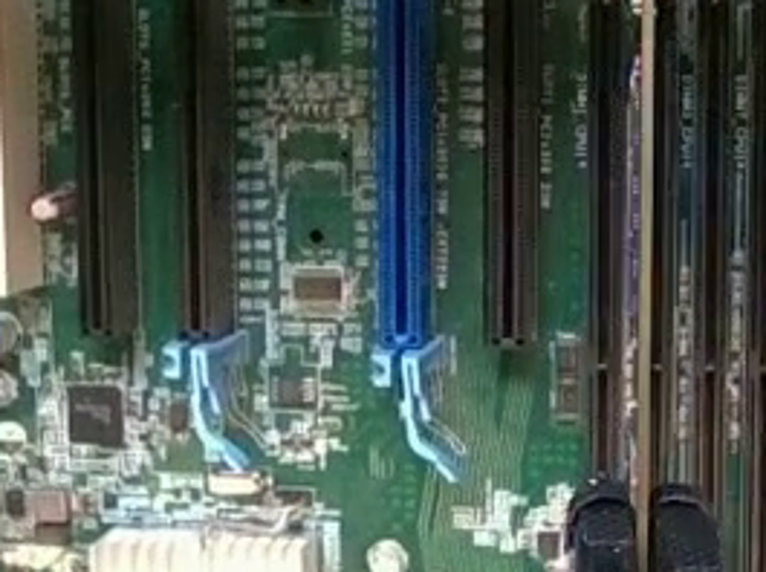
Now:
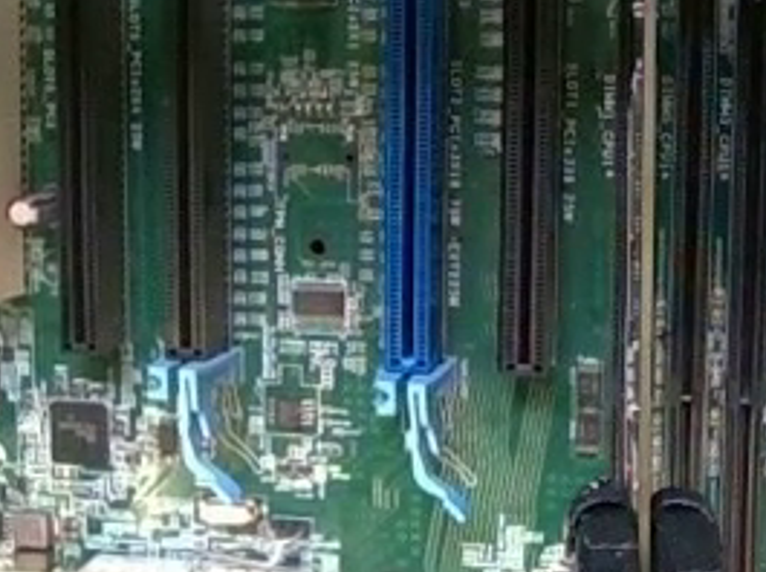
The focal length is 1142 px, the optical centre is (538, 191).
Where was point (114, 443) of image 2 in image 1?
[128, 423]
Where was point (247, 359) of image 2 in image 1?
[251, 341]
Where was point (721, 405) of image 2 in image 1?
[688, 374]
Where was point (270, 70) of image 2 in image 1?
[270, 75]
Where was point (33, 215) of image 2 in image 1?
[53, 210]
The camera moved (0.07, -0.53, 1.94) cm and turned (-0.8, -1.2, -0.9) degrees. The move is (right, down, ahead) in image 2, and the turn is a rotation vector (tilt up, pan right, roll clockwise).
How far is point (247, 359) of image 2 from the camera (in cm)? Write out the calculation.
In image 1: (251, 341)
Lens distortion: small
Corrected for the turn = (251, 341) rotated by (0.8, 1.2, 0.9) degrees = (275, 320)
Shift in y = 320 - 359 = -39 px
Pixels from centre = 320 - 191 = 129 px
Depth = (focal length * move down - pixels from centre * move ahead) / shift = (1142 * (-0.53) - 129 * 1.94) / (-39) = (-605.26 - 250.26) / (-39) = -855.52 / (-39) = 21.9 cm
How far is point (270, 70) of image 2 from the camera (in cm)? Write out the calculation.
In image 1: (270, 75)
Lens distortion: small
Corrected for the turn = (270, 75) rotated by (0.8, 1.2, 0.9) degrees = (297, 55)
Shift in x = 297 - 270 = 27 px
Pixels from centre = 297 - 538 = -241 px
Depth = (focal length * move right - pixels from centre * move ahead) / shift = (1142 * 0.07 - (-241) * 1.94) / 27 = (79.94 - (-467.54)) / 27 = 547.48 / 27 = 20.3 cm
